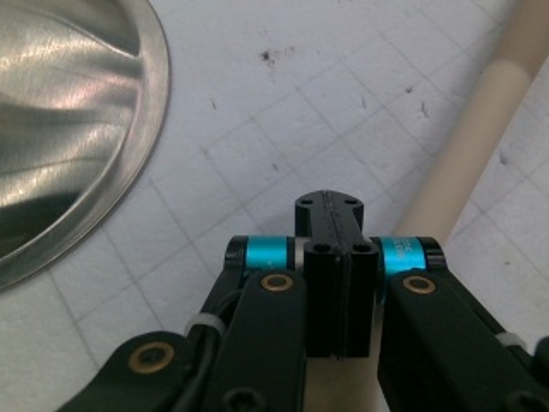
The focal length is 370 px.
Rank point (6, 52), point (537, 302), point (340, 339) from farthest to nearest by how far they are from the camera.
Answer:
1. point (6, 52)
2. point (537, 302)
3. point (340, 339)

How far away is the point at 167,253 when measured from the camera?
11.4 centimetres

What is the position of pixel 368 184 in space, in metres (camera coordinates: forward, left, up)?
(0.118, -0.030, 0.007)

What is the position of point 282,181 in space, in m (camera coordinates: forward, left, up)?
(0.119, -0.003, 0.008)

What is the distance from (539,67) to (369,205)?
82mm

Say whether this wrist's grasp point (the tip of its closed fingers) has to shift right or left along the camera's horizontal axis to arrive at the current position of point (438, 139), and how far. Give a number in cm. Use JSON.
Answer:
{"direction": "right", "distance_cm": 4.0}

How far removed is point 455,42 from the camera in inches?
5.25

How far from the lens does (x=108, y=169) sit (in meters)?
0.123

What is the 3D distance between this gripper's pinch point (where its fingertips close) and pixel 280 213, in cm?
1.4

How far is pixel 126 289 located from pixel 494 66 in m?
0.143

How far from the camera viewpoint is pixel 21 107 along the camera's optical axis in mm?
123

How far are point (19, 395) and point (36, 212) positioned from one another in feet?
0.169

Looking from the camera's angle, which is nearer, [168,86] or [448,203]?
[448,203]

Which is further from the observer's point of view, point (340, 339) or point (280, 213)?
point (280, 213)

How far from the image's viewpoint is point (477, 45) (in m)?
0.132

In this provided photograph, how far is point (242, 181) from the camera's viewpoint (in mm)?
120

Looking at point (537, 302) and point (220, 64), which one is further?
point (220, 64)

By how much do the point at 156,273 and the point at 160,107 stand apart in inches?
2.24

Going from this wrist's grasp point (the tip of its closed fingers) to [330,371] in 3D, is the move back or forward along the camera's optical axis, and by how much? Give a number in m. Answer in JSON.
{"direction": "back", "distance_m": 0.029}

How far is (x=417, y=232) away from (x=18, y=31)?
147 millimetres

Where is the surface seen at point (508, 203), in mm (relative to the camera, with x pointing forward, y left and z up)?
(113, -74, 1)

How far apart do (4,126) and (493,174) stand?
0.513 feet

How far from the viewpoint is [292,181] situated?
11.9 cm

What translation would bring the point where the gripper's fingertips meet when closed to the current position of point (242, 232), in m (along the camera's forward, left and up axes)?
(0.002, 0.024, -0.001)

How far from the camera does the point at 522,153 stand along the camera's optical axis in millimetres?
118

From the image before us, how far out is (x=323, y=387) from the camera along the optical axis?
0.083 m

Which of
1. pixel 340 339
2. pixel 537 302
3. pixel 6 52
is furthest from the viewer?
pixel 6 52
